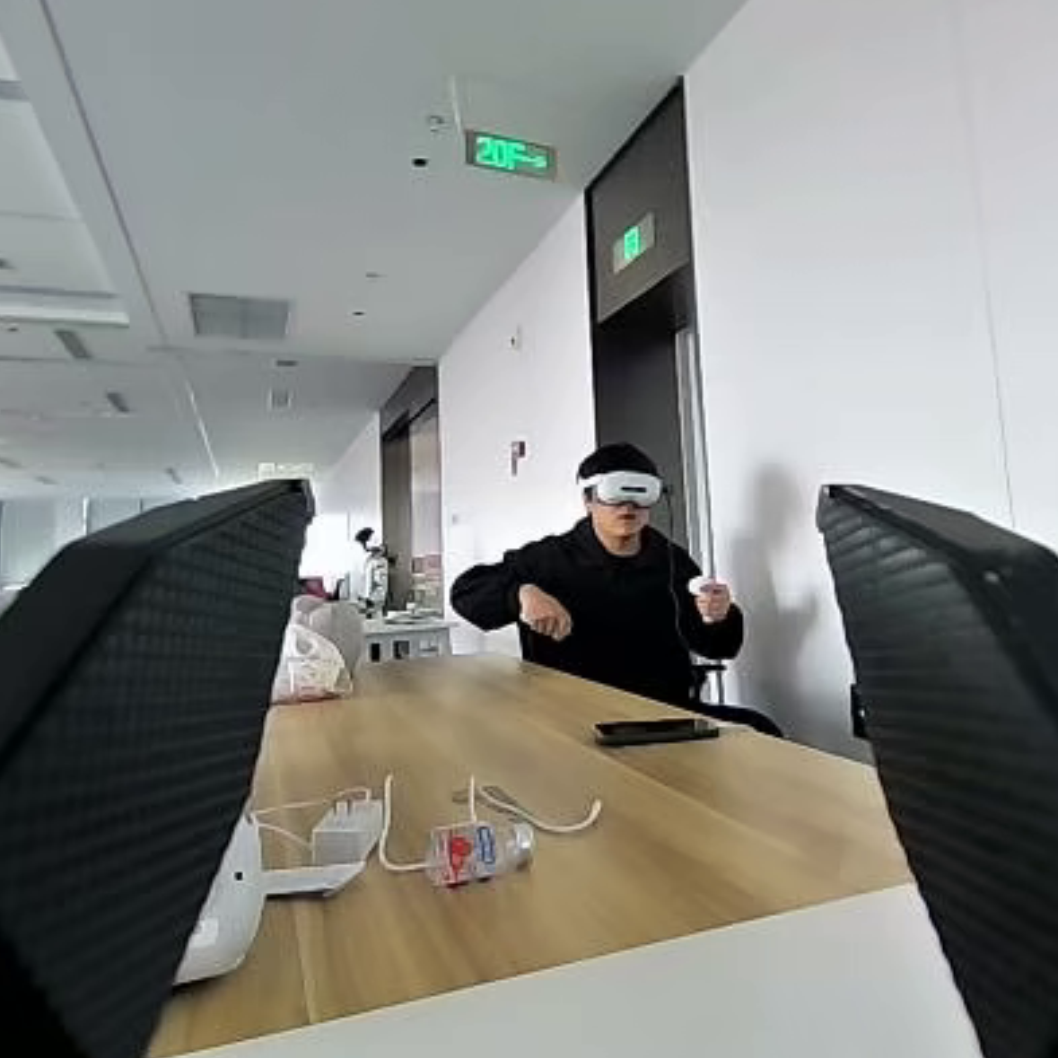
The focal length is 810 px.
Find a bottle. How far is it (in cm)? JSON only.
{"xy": [464, 852], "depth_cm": 62.1}
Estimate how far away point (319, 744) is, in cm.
103.2
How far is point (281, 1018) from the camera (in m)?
0.432
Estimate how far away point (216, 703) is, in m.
0.077
